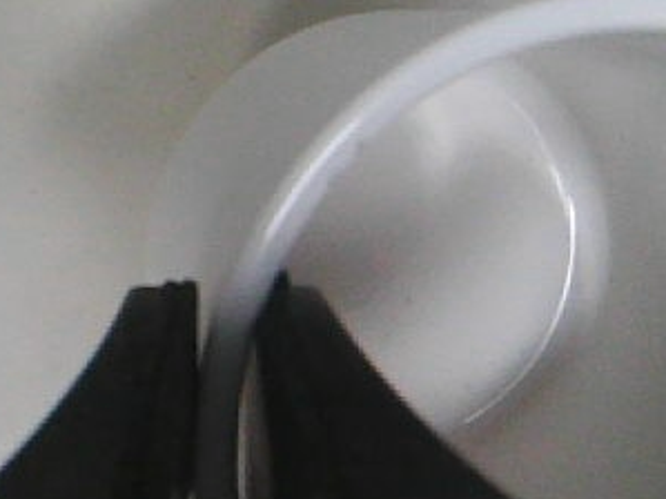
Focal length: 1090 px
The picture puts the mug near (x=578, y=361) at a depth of 20.0 centimeters.
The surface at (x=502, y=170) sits 19.8 centimeters from the camera.
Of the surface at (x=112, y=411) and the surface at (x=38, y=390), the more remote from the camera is the surface at (x=38, y=390).
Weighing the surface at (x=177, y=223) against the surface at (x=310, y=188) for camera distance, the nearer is the surface at (x=310, y=188).
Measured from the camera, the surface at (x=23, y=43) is 20.3 centimeters away.
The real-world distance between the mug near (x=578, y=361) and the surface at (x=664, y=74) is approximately 6.0 centimeters.
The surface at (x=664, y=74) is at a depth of 16.1 centimeters.
